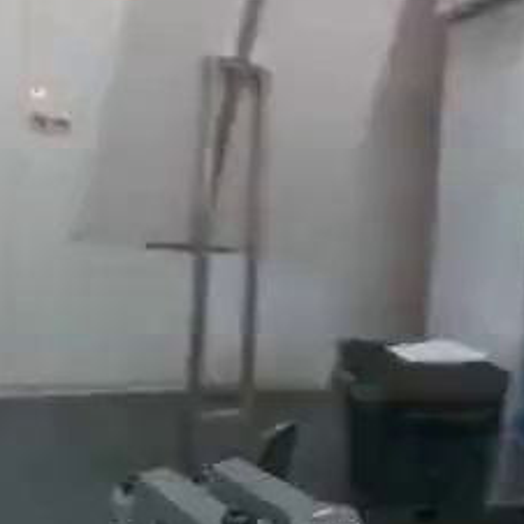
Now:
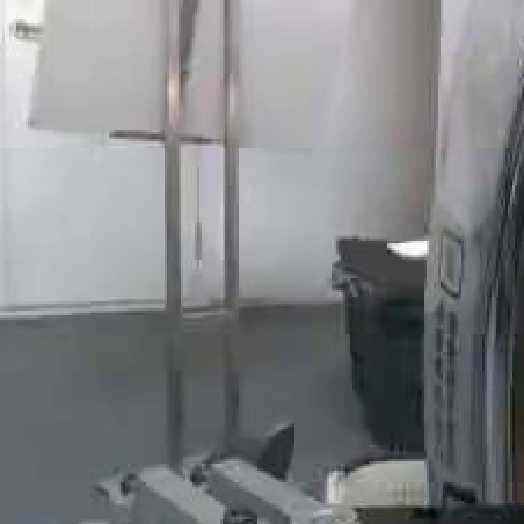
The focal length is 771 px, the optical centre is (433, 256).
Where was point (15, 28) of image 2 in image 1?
[32, 120]
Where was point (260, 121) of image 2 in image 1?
[275, 228]
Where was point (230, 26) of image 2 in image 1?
[257, 150]
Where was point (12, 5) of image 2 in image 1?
[32, 99]
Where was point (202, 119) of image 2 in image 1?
[227, 232]
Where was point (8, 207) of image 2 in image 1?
[12, 289]
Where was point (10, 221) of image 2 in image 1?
[13, 303]
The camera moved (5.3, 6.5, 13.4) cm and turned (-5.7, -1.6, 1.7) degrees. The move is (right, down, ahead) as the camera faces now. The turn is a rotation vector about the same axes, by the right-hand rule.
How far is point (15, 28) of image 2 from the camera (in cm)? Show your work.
Match in image 1: (32, 120)
Lens distortion: too large to triangulate
Depth by eye ≈ 284.0 cm
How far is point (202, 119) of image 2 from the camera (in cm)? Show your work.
Match in image 1: (227, 232)
Lens distortion: small
With the camera's turn undone = (227, 232) rotated by (5.7, 1.6, -1.7) degrees = (247, 161)
Shift in x = 247 − 202 = 45 px
Pixels from centre = 247 − 433 = -186 px
Depth = (focal length × move right − pixels from centre × move ahead) ÷ shift = (771 × 5.3 − (-186) × 13.4) ÷ 45 = (4086.3 − (-2492.4)) ÷ 45 = 6578.7 ÷ 45 = 146.2 cm
